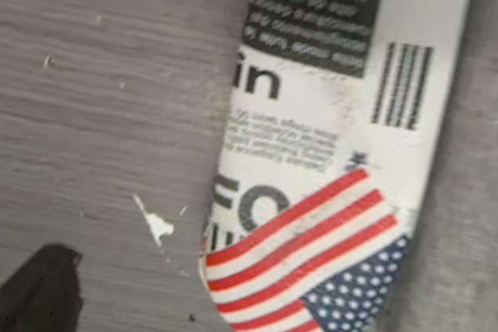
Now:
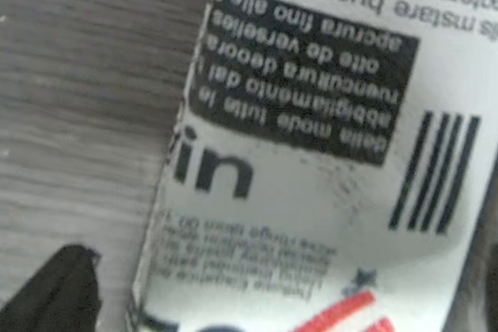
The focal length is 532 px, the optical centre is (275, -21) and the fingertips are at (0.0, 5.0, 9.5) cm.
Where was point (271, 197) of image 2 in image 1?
[292, 98]
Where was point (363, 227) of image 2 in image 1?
[355, 121]
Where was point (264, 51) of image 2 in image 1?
[283, 2]
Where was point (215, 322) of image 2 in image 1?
[262, 183]
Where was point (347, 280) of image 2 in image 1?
[348, 159]
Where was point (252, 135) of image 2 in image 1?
[278, 56]
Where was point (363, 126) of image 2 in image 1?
[347, 51]
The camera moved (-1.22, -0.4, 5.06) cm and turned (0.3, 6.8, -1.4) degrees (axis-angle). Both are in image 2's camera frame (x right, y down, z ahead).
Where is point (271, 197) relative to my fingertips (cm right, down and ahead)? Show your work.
Match in image 1: (292, 98)
Lens distortion: small
With the camera's turn undone = (292, 98) rotated by (-0.3, -6.8, 1.4) degrees = (226, 101)
Disparity in y = 101 − 197 = -96 px
Pixels from centre = 101 − (-21) = 122 px
Depth = (focal length × move down − pixels from centre × move ahead) ÷ disparity = (532 × (-0.4) − 122 × 5.06) ÷ (-96) = (-212.8 − 617.32) ÷ (-96) = -830.12 ÷ (-96) = 8.6 cm
Right of the camera ≈ -0.1 cm
Down from the camera ≈ 3.3 cm
From the fingertips = (right, down, depth) − fingertips = (-0.1, 3.3, 8.6) − (0.0, 5.0, 9.5) = (-0.1, -1.7, -0.9) cm
Between the fingers? no
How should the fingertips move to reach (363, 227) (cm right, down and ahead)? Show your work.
Match in image 1: (355, 121)
Lens distortion: small
With the camera's turn undone = (355, 121) rotated by (-0.3, -6.8, 1.4) degrees = (288, 124)
Disparity in y = 124 − 227 = -103 px
Pixels from centre = 124 − (-21) = 145 px
Depth = (focal length × move down − pixels from centre × move ahead) ÷ disparity = (532 × (-0.4) − 145 × 5.06) ÷ (-103) = (-212.8 − 733.7) ÷ (-103) = -946.5 ÷ (-103) = 9.2 cm
Right of the camera ≈ 1.5 cm
Down from the camera ≈ 4.0 cm
From the fingertips = (right, down, depth) − fingertips = (1.5, 4.0, 9.2) − (0.0, 5.0, 9.5) = (1.5, -1.0, -0.3) cm
Between the fingers? maybe
